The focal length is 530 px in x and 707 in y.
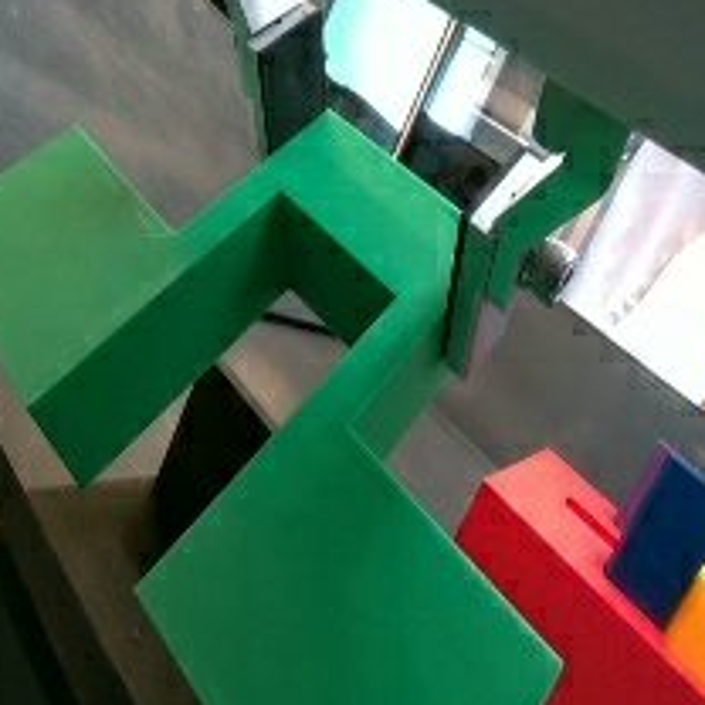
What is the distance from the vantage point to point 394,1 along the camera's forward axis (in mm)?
3308

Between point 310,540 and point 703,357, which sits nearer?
point 310,540

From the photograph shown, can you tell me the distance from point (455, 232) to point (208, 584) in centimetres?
12.3

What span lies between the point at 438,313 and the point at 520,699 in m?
0.09

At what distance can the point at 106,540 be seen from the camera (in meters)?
0.16

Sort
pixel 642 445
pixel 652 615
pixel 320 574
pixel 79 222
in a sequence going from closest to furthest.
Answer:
pixel 320 574 < pixel 79 222 < pixel 652 615 < pixel 642 445

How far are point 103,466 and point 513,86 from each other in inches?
136.42

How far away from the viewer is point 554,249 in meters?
0.15

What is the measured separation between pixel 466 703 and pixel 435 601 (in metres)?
0.02

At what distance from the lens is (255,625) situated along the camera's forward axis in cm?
13.4

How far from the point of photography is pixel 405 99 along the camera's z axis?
3.21 meters

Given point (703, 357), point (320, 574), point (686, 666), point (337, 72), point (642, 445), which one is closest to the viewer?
point (320, 574)

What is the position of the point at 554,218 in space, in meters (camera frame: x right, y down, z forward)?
(0.055, -0.027, 0.145)

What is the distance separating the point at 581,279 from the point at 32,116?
54.3 centimetres

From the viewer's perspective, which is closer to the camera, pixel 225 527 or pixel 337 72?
pixel 225 527

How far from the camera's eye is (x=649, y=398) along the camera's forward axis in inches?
19.93

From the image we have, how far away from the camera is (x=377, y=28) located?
10.957 feet

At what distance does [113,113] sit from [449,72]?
2968 mm

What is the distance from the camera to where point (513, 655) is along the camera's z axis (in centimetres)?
12.5

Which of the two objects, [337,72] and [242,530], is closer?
[242,530]

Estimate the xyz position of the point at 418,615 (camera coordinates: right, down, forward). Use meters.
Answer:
(0.016, 0.049, 0.131)

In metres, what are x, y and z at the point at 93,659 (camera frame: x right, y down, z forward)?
(-0.047, 0.041, 0.093)

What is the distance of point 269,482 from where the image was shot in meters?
0.15
